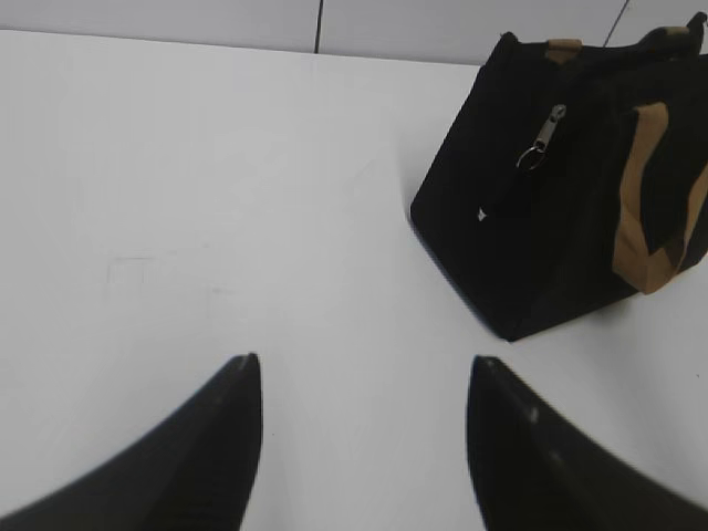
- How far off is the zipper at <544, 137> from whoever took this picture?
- 33.9 centimeters
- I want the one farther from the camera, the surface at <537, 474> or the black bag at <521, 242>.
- the black bag at <521, 242>
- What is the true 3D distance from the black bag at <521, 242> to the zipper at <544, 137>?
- 8.0 centimeters
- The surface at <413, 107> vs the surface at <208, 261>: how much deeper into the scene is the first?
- 19.4 centimeters
